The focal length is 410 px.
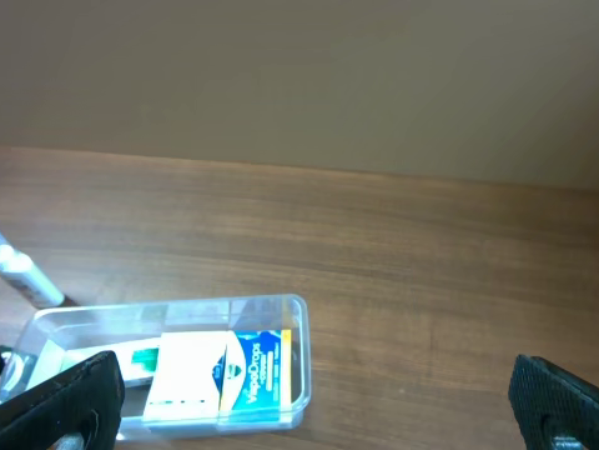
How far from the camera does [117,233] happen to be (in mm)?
694

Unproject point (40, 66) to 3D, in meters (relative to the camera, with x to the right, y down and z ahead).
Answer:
(-0.437, -0.268, 0.710)

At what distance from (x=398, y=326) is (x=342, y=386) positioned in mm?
112

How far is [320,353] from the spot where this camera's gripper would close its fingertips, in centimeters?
45.2

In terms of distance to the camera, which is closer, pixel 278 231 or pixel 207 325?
pixel 207 325

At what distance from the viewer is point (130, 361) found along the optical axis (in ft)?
1.653

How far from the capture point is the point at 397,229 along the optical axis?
0.659 meters

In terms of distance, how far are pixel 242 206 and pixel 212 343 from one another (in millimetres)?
280

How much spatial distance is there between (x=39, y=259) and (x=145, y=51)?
14.51 inches

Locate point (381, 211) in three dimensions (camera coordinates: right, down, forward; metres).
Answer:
(0.142, -0.023, 0.689)

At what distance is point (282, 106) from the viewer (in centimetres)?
68.0

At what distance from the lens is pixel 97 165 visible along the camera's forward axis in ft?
2.691

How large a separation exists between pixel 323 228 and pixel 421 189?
7.80 inches

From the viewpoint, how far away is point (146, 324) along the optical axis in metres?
0.512

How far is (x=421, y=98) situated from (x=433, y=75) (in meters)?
0.041

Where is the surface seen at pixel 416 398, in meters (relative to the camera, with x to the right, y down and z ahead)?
(0.141, 0.209, 0.479)

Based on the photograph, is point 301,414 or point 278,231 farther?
point 278,231

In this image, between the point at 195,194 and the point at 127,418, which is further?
the point at 195,194

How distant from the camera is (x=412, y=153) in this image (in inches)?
27.68

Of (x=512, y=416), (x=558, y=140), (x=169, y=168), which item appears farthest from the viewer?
(x=169, y=168)

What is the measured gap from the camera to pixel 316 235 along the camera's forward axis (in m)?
0.662

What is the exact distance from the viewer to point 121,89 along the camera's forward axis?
0.714m

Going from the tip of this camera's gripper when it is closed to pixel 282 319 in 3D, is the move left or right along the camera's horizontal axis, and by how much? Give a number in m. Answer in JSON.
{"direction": "left", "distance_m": 0.026}

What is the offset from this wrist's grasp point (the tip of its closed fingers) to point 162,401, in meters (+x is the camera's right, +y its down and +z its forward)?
(-0.156, 0.160, 0.361)

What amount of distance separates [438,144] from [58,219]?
0.668m

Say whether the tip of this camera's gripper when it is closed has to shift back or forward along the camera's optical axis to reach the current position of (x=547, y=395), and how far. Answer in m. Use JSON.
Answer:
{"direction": "back", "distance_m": 0.017}

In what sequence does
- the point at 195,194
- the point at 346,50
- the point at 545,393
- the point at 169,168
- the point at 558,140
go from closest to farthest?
the point at 545,393, the point at 346,50, the point at 558,140, the point at 195,194, the point at 169,168
